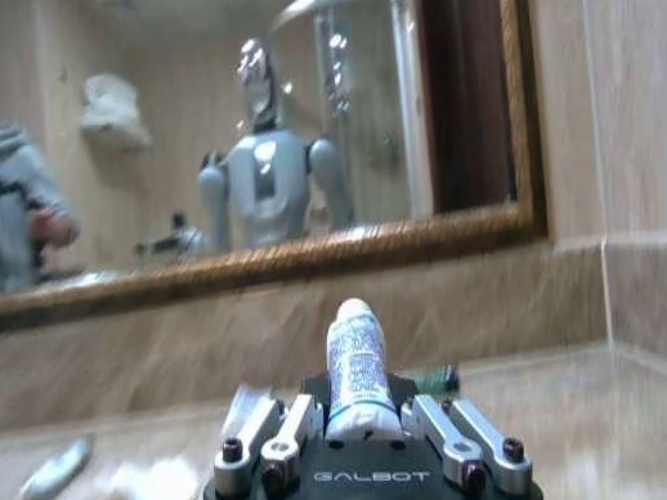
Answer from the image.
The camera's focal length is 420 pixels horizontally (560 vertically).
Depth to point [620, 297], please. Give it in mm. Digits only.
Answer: 602
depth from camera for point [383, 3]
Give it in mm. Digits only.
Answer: 2486
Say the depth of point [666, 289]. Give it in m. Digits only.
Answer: 0.508
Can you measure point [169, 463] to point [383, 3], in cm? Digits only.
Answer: 241.7
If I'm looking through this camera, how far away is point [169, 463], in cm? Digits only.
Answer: 49.7
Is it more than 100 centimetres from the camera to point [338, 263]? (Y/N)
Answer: N
